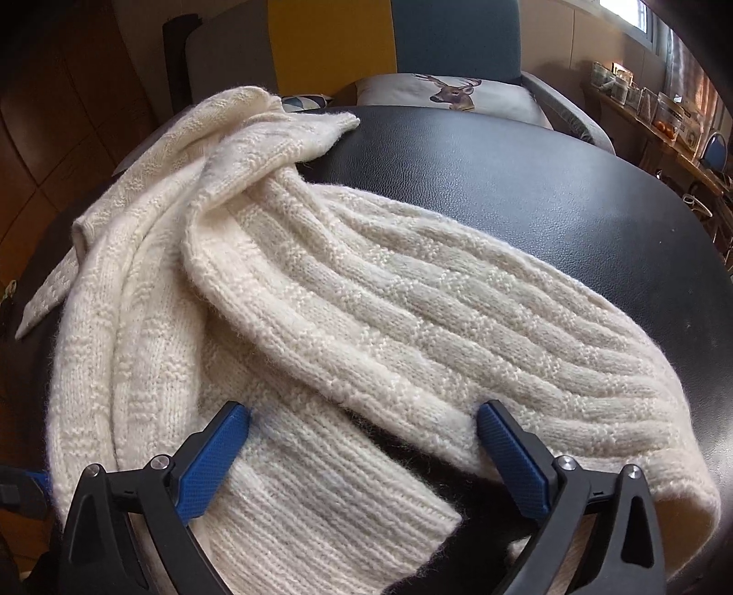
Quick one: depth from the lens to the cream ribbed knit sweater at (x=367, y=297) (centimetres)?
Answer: It's 12.5 cm away.
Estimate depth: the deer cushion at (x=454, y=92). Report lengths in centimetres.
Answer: Around 47.0 cm.
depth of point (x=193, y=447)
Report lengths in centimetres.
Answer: Approximately 7.3 cm.
